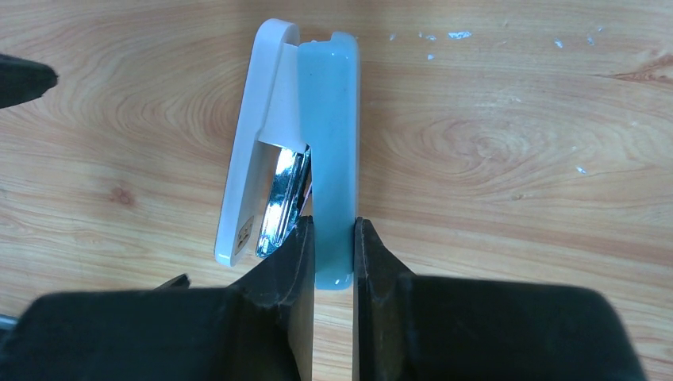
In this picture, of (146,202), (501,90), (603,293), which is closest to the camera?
(501,90)

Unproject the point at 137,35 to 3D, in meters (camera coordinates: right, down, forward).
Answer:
(-0.096, -0.075, 0.165)

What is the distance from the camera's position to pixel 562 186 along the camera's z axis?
5.93 inches

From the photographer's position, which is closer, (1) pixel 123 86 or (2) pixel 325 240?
(2) pixel 325 240

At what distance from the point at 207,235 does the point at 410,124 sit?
129 mm

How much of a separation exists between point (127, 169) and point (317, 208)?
12.8cm

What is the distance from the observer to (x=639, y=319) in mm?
164

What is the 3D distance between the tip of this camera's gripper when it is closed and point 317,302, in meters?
0.069

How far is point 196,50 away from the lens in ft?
0.532

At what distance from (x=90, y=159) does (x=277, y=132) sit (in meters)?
0.138

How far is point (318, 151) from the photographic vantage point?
0.412 ft

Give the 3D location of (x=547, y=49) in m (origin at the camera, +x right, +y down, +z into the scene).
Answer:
(0.085, -0.055, 0.134)

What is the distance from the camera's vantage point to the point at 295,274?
8.8 centimetres

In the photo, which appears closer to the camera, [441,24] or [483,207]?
[441,24]

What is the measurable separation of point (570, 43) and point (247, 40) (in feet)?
0.443

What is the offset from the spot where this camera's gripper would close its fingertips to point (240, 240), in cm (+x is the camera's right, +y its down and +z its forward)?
(-3.5, 0.5, 0.1)

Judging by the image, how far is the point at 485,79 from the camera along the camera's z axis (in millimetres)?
142

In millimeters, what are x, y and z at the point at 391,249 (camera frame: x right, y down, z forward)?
(30, 32, 177)

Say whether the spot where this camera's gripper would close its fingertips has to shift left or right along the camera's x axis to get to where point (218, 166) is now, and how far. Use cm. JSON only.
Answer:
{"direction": "left", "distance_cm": 5.5}

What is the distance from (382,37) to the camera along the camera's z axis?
145 mm

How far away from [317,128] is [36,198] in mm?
206

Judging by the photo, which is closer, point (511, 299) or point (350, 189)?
point (511, 299)

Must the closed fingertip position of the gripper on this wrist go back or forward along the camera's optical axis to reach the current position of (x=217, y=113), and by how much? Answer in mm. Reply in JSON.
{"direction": "forward", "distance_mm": 21}

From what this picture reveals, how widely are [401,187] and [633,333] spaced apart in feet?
0.446

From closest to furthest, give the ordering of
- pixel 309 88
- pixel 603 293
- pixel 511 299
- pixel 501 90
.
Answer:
1. pixel 511 299
2. pixel 309 88
3. pixel 501 90
4. pixel 603 293

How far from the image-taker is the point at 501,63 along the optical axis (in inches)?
5.47

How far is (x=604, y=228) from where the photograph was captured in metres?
0.153
